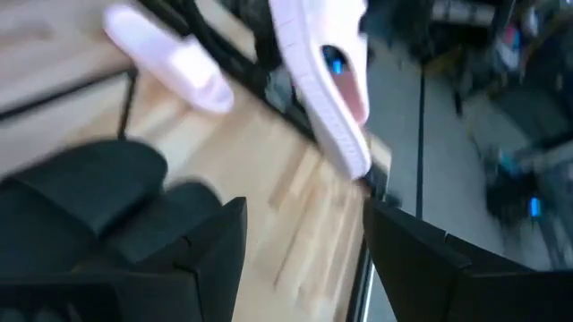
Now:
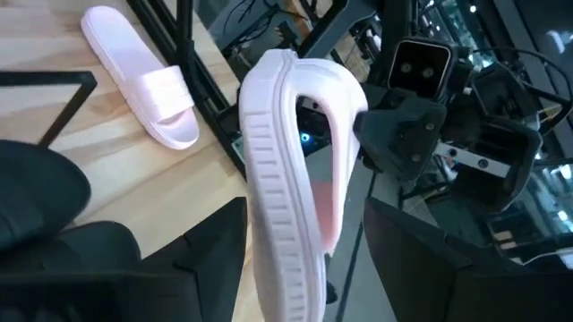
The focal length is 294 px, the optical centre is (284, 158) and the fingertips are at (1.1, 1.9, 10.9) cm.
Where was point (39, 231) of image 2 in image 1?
[145, 194]
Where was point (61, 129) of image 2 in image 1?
[126, 123]
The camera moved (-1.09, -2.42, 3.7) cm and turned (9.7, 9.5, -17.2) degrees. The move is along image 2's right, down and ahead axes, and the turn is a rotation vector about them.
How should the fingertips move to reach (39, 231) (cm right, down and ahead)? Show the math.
In image 1: (145, 194)
Lens distortion: small
With the camera's turn undone = (145, 194) rotated by (-9.7, -9.5, 17.2) degrees = (62, 195)
Parallax in y = 195 - 231 = -36 px
Pixels from centre = 195 - 158 = 37 px
Depth = (focal length * move down - pixels from centre * move ahead) / parallax = (294 * (-2.42) - 37 * 3.7) / (-36) = (-711.48 - 136.9) / (-36) = -848.38 / (-36) = 23.6 cm
Right of the camera ~ -19.9 cm
Down from the camera ~ 5.9 cm
Offset = (right, down, depth) - fingertips = (-19.9, 5.9, 23.6) - (1.1, 1.9, 10.9) = (-21.0, 4.0, 12.7) cm
If I closed now, would that point be between the fingertips? no
